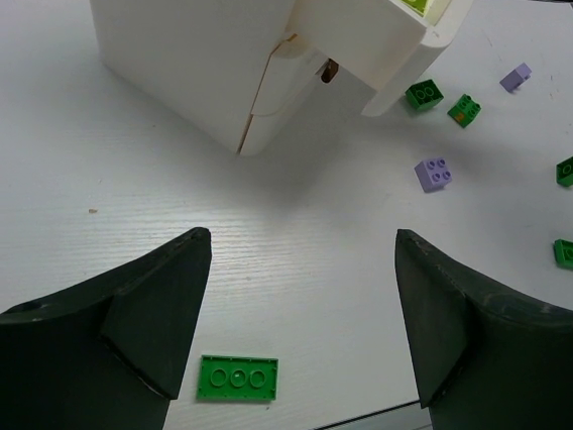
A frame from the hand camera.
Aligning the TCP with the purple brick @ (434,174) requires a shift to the right.
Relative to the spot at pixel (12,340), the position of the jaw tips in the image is higher.
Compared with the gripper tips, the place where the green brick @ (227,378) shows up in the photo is lower.
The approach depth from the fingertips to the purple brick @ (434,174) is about 22.9 centimetres.
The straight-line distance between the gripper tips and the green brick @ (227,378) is 22.8 centimetres.
